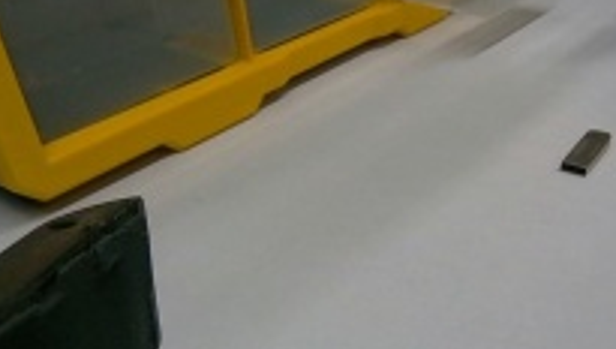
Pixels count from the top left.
From this vantage point, how far off is the point at (229, 139)?
A: 338 millimeters B: 485 millimeters
Answer: A
Estimate depth: the point at (292, 215).
A: 477 millimeters B: 273 millimeters C: 833 millimeters
Answer: B
How far back from the lens is the point at (401, 163)?
A: 638 millimeters B: 299 millimeters
Answer: B
How far is the point at (401, 163) away from the point at (292, 215)?
A: 112 millimeters B: 59 millimeters
Answer: B
Which one is farther, camera-wise: the point at (560, 344) or the point at (145, 127)?
A: the point at (560, 344) B: the point at (145, 127)
Answer: B
Which of the point at (425, 100) or the point at (172, 227) is the shorter distance from the camera?
A: the point at (172, 227) B: the point at (425, 100)
Answer: A
What distance separates the point at (172, 227) from the point at (425, 100)?
A: 156 millimeters B: 317 millimeters
Answer: A
What is the distance between the point at (145, 127) and the point at (560, 344), measured point to point?
A: 205 millimeters B: 379 millimeters
Answer: A
